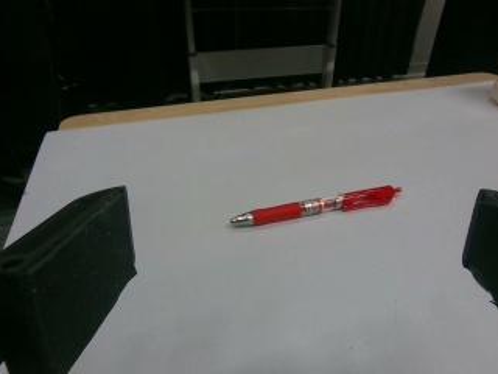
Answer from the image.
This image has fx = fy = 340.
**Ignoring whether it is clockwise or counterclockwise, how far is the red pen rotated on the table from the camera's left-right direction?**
13°

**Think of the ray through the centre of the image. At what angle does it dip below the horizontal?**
35°

